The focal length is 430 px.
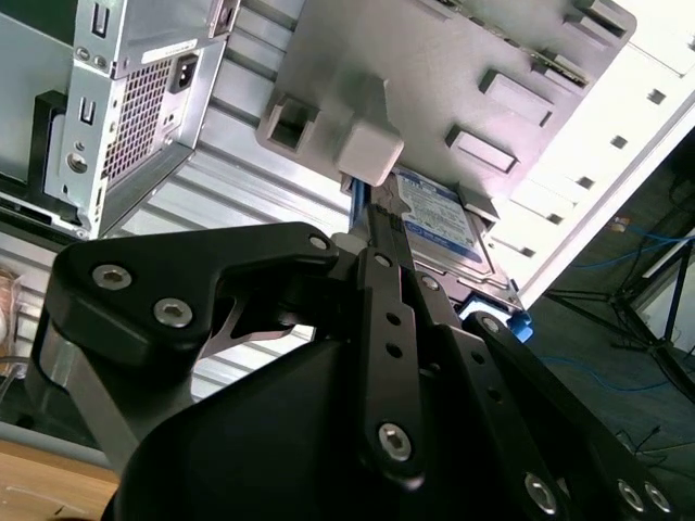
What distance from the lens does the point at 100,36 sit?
0.541 ft

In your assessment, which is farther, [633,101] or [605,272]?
[605,272]

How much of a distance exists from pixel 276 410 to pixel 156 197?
14.64 inches

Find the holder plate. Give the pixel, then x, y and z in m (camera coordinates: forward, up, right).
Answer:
(436,64), at (0.317, 0.144, 0.066)

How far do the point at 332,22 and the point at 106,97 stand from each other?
18.7 cm

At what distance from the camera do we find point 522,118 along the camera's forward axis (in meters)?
0.333

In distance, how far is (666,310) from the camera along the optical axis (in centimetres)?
126.2

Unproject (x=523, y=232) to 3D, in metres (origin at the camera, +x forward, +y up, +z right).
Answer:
(0.398, 0.024, 0.165)

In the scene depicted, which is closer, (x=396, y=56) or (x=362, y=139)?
(x=362, y=139)

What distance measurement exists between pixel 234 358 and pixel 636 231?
4.281ft

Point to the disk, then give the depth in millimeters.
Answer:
(440, 223), 288 millimeters

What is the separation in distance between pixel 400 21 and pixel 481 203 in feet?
0.496

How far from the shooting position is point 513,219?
1.284 ft

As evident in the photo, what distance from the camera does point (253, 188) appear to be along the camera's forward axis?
0.385 meters

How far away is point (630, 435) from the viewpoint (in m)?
1.774

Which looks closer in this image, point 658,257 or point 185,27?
point 185,27

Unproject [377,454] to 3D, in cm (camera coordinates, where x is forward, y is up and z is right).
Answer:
(6.2, -2.8, 0.4)

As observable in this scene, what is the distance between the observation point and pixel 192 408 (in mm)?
64

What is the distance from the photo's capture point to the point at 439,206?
12.31 inches
